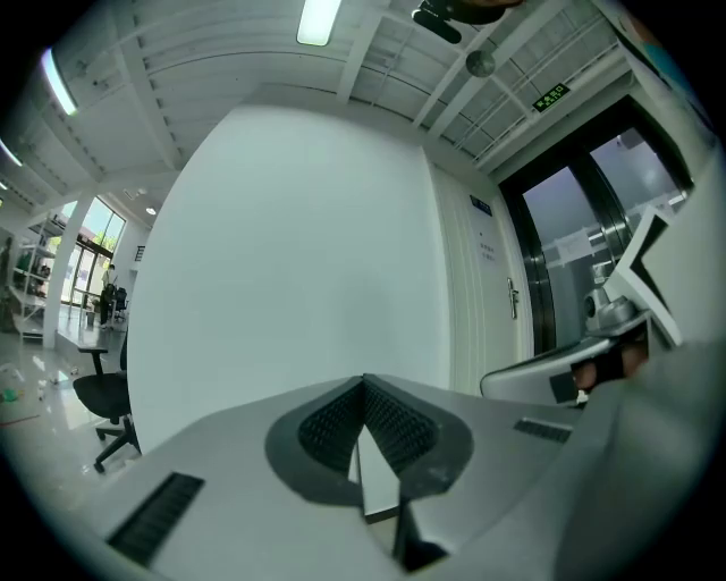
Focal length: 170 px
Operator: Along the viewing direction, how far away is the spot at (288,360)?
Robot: It's roughly 0.544 m from the lens.
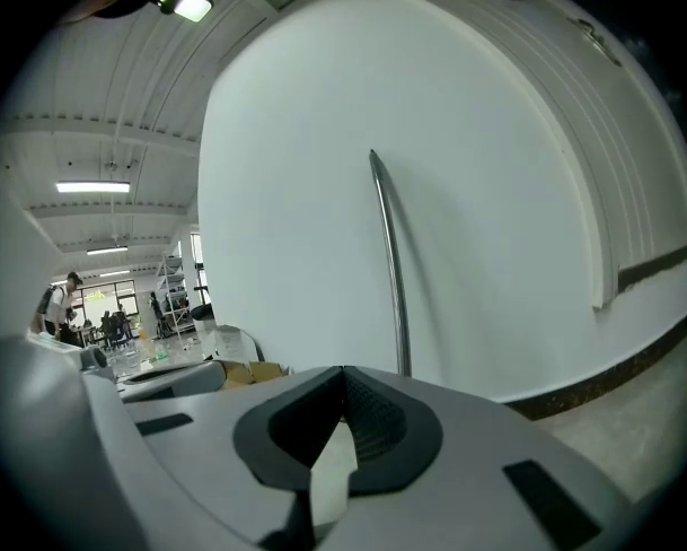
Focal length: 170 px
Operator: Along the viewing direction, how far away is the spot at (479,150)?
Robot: It's roughly 0.241 m from the lens.
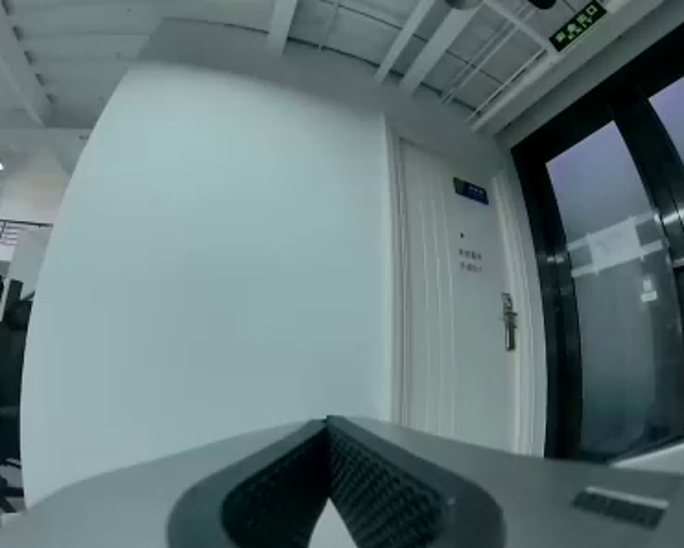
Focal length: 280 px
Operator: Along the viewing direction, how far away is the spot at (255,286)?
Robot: It's roughly 1.042 m from the lens.
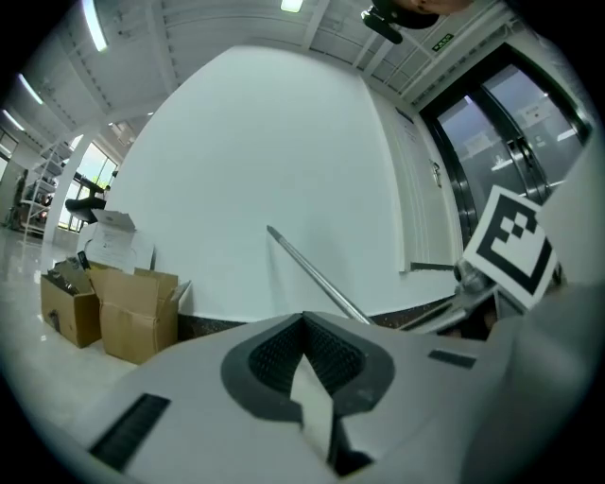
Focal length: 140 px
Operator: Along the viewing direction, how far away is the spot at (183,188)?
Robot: It's roughly 0.404 m from the lens.
